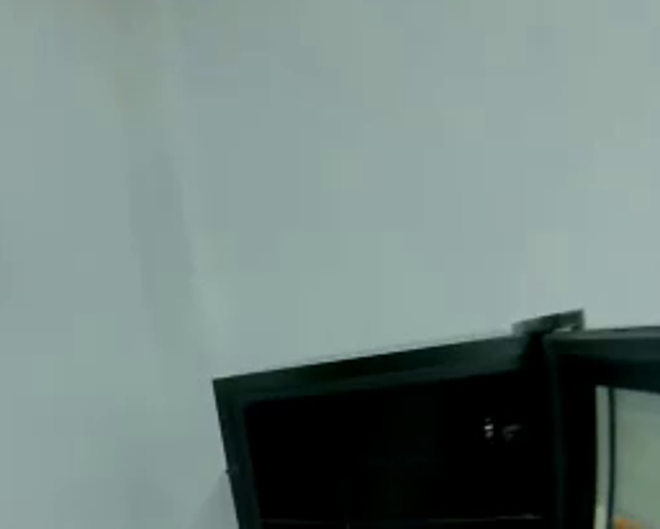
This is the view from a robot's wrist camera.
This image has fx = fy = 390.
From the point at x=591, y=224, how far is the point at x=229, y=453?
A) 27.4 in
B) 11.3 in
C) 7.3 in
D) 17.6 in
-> A
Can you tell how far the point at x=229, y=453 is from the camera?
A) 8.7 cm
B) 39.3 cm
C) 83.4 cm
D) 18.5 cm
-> B
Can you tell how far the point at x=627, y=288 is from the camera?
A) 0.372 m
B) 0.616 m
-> B
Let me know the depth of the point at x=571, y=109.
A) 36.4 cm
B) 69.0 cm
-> B
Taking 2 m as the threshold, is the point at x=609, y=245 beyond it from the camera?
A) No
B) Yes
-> A
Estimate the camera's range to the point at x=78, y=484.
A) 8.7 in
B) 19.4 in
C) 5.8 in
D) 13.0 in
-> B
